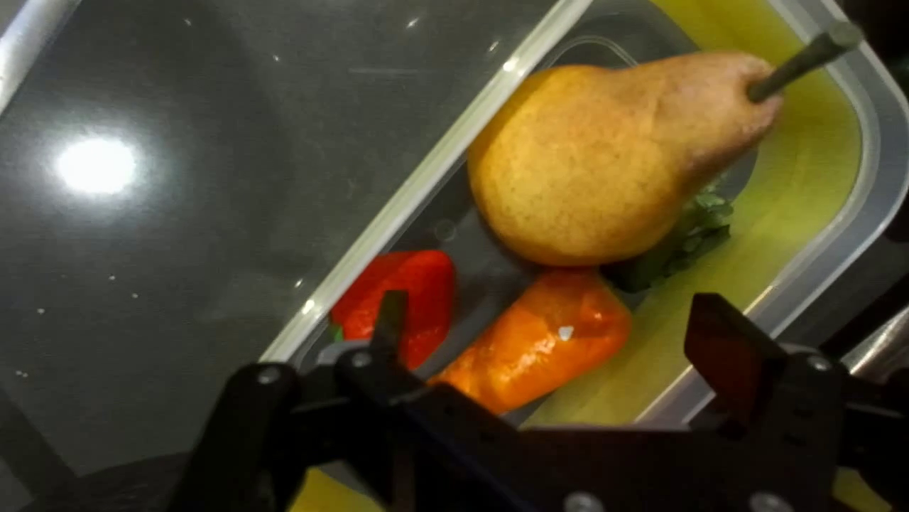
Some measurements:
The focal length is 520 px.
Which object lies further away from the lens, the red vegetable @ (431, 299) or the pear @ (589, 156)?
the red vegetable
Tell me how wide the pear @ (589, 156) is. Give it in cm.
~5.4 centimetres
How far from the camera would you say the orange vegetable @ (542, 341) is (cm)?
~18.5 centimetres
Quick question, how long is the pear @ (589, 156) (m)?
~0.082 metres
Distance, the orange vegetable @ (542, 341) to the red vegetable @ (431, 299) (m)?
~0.045 metres
